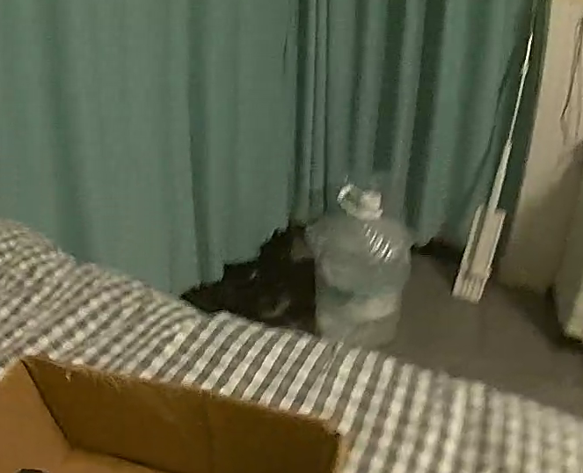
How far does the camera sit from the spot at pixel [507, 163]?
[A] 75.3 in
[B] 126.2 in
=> [A] 75.3 in
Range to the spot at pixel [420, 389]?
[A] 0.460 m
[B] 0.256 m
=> [A] 0.460 m
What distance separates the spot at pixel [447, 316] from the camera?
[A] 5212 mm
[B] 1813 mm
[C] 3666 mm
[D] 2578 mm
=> [B] 1813 mm
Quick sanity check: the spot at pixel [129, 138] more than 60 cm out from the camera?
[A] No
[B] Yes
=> [B] Yes
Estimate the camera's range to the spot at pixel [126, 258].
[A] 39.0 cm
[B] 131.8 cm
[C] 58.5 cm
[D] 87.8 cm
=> [B] 131.8 cm
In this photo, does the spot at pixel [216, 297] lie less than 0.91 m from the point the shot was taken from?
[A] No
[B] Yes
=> [A] No
